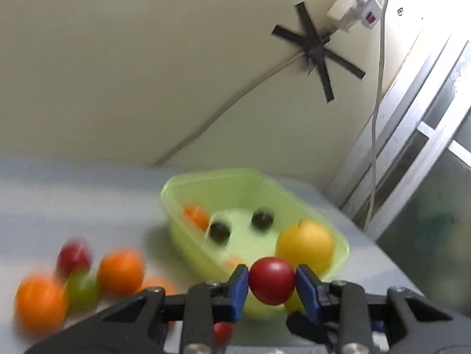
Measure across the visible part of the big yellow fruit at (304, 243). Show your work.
True size ≈ 6.2 cm
Endpoints: (279, 236), (333, 253)
Size in the image = √((333 − 279)² + (253 − 236)²) = 57 px
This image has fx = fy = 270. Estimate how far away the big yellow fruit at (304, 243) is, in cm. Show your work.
Depth = focal length × true size ÷ size in the image = 270 × 6.2 ÷ 57 = 29.4 cm
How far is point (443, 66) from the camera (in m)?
0.476
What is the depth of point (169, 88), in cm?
31.5
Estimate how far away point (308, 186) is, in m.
0.590
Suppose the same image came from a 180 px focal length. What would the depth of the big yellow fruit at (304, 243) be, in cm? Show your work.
Depth = focal length × true size ÷ size in the image = 180 × 6.2 ÷ 57 = 19.6 cm
